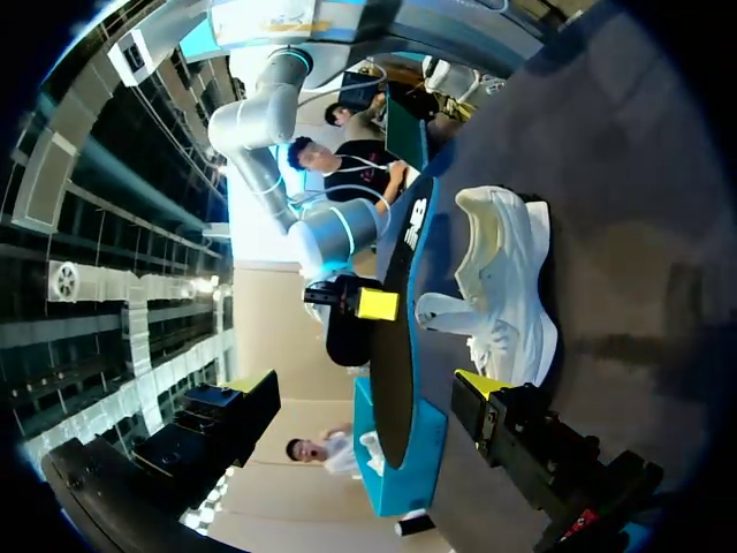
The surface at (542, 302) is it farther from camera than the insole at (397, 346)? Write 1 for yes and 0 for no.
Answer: 1
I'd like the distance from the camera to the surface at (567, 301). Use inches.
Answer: I'd say 8.7 in.
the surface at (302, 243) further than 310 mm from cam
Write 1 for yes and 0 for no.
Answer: 1
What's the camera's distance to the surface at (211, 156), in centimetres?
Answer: Depth: 469.2 cm.
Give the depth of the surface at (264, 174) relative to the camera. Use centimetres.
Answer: The depth is 53.9 cm.
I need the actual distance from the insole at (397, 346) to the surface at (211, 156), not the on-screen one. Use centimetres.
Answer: Straight line: 685.8 cm.
